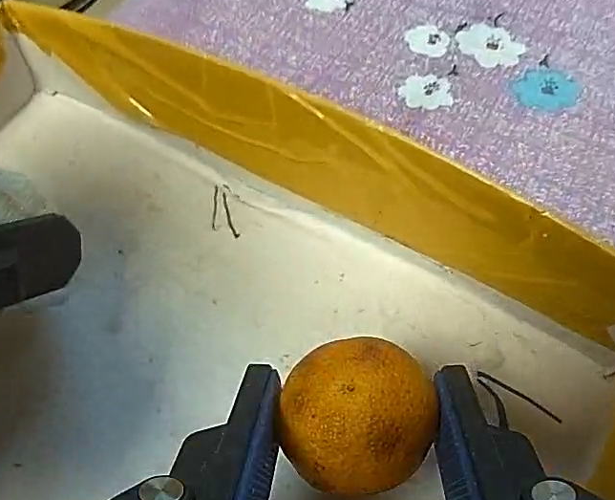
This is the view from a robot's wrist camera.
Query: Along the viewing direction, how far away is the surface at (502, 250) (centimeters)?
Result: 12.6 centimeters.
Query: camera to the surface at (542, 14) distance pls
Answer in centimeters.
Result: 20.4 centimeters.
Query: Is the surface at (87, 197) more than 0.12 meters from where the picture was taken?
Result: Yep.
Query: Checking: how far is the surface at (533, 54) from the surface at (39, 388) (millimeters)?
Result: 195 millimeters.
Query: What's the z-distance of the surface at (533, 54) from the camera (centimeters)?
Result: 19.2 centimeters.
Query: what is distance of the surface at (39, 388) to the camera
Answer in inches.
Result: 5.9 inches.
